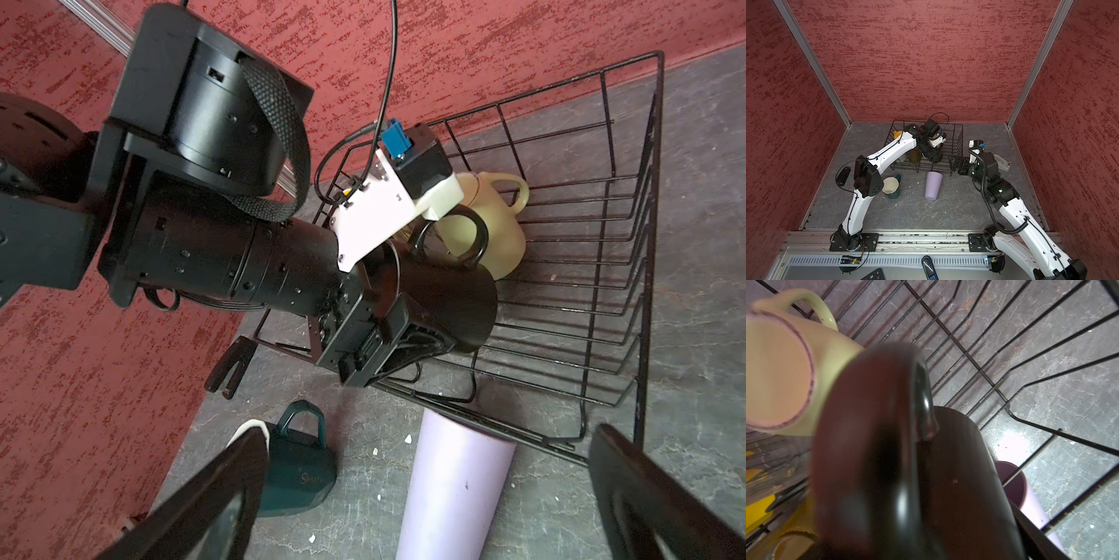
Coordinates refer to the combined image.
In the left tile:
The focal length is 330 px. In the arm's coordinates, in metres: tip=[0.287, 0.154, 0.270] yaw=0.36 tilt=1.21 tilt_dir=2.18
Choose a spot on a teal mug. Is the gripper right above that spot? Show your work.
Teal mug: at (299, 470)
Going straight down, the gripper lands at: (599, 511)
Gap right in the picture ~ -0.281 m
Gap up in the picture ~ 0.035 m
Picture right, in the arm's axes = (cos(yaw), sin(yaw)) = (cos(0.36), sin(0.36)) = (0.936, 0.352)
Picture up, in the arm's axes = (-sin(yaw), cos(yaw)) = (-0.352, 0.936)
Move = gap right * picture right + gap up * picture up = -0.281 * (0.936, 0.352) + 0.035 * (-0.352, 0.936) = (-0.275, -0.066) m
New position = tip + move = (0.287, 0.154) + (-0.275, -0.066) = (0.012, 0.088) m
Length of the move = sqrt((-0.275)**2 + (-0.066)**2) = 0.283 m
Lined up (within 0.02 m)? 0.283 >= 0.02, so no
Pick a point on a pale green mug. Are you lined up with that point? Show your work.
Pale green mug: at (500, 225)
Going straight down, the gripper lands at: (599, 511)
Gap right in the picture ~ -0.013 m
Gap up in the picture ~ 0.222 m
Picture right, in the arm's axes = (cos(yaw), sin(yaw)) = (cos(0.36), sin(0.36)) = (0.936, 0.352)
Picture up, in the arm's axes = (-sin(yaw), cos(yaw)) = (-0.352, 0.936)
Move = gap right * picture right + gap up * picture up = -0.013 * (0.936, 0.352) + 0.222 * (-0.352, 0.936) = (-0.090, 0.203) m
New position = tip + move = (0.287, 0.154) + (-0.090, 0.203) = (0.197, 0.357) m
Length of the move = sqrt((-0.090)**2 + 0.203**2) = 0.222 m
Lined up (within 0.02 m)? 0.222 >= 0.02, so no
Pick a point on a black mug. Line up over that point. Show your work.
Black mug: at (450, 296)
Going straight down, the gripper lands at: (599, 511)
Gap right in the picture ~ -0.044 m
Gap up in the picture ~ 0.117 m
Picture right, in the arm's axes = (cos(yaw), sin(yaw)) = (cos(0.36), sin(0.36)) = (0.936, 0.352)
Picture up, in the arm's axes = (-sin(yaw), cos(yaw)) = (-0.352, 0.936)
Move = gap right * picture right + gap up * picture up = -0.044 * (0.936, 0.352) + 0.117 * (-0.352, 0.936) = (-0.082, 0.094) m
New position = tip + move = (0.287, 0.154) + (-0.082, 0.094) = (0.205, 0.248) m
Length of the move = sqrt((-0.082)**2 + 0.094**2) = 0.125 m
Lined up to begin with (within 0.02 m)? 0.125 >= 0.02, so no
